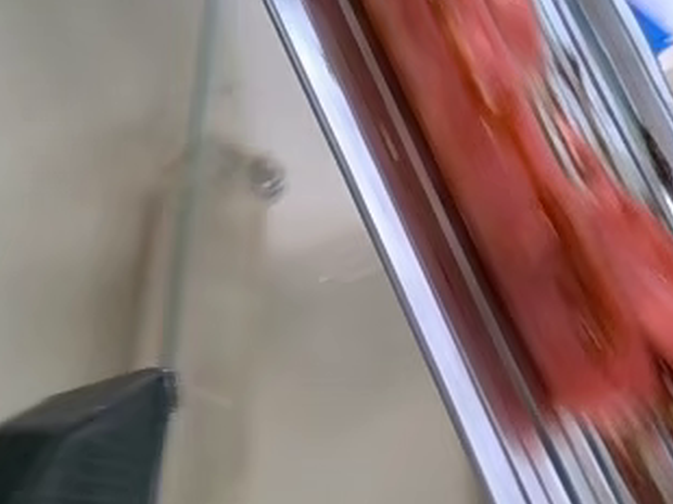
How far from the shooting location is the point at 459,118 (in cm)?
13.1

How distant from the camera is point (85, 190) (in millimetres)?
216

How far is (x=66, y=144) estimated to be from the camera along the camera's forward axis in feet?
0.72

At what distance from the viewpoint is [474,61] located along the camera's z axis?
0.13 m

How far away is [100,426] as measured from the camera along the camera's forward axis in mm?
83

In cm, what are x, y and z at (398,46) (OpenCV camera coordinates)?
(1.0, -3.2, 13.5)

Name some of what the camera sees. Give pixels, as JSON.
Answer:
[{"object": "door", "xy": [181, 383]}]

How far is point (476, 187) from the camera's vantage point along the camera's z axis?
13.0 centimetres

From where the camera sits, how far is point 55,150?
8.49 inches

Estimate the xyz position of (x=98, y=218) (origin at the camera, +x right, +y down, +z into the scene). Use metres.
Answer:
(-0.057, -0.008, 0.215)

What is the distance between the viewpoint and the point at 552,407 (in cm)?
13.5
